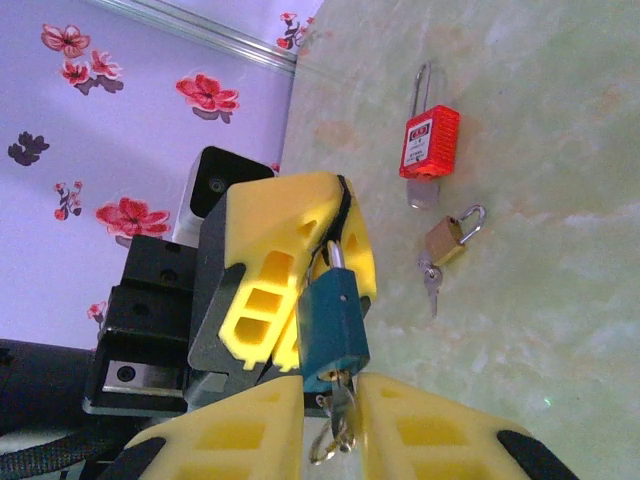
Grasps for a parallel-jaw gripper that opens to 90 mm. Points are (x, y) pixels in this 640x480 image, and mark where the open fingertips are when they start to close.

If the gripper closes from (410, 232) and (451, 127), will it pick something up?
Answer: No

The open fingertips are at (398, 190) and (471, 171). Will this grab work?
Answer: Yes

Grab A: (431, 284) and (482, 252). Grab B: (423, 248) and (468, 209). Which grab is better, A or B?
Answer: B

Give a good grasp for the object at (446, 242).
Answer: [[426, 262], [474, 218]]

